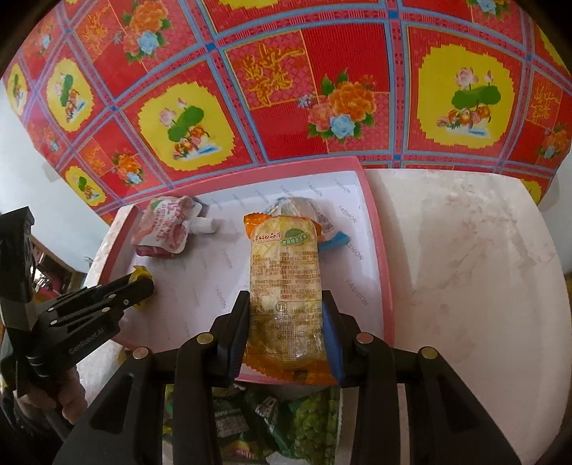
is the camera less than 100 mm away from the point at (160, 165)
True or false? False
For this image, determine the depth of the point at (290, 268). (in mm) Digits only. 114
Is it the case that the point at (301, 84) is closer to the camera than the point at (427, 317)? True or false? False
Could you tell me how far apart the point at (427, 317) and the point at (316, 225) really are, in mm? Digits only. 101
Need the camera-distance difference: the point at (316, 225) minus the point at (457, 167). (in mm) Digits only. -38
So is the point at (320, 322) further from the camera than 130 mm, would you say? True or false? False
